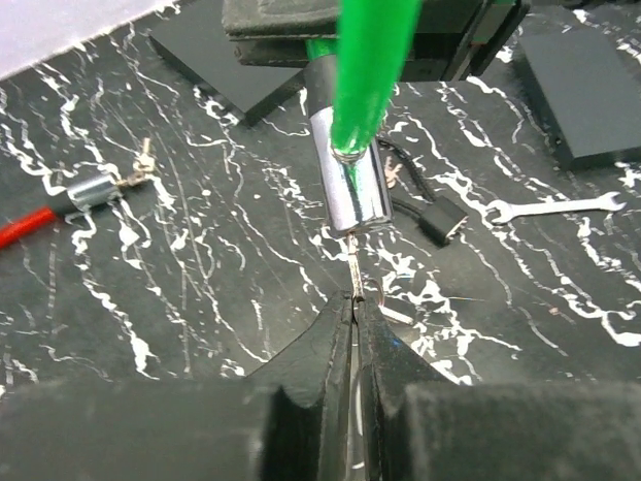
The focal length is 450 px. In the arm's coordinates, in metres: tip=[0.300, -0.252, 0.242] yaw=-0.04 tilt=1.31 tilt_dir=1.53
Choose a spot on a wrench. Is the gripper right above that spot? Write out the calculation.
Wrench: pixel (553, 209)
Where the gripper would land: (351, 393)
Gap right in the image ~ 0.192 m
Gap up in the image ~ 0.171 m
Image right, in the arm's axes = (cos(yaw), sin(yaw)) = (cos(-0.04), sin(-0.04)) = (0.999, -0.040)
Image up, in the arm's axes = (-sin(yaw), cos(yaw)) = (0.040, 0.999)
Move = gap right * image right + gap up * image up = 0.192 * (0.999, -0.040) + 0.171 * (0.040, 0.999) = (0.199, 0.163) m
New position = tip + move = (0.300, -0.252) + (0.199, 0.163) = (0.499, -0.089) m
Distance to move = sqrt(0.199**2 + 0.163**2) = 0.257 m
Lined up (within 0.02 m)? 0.257 >= 0.02, so no
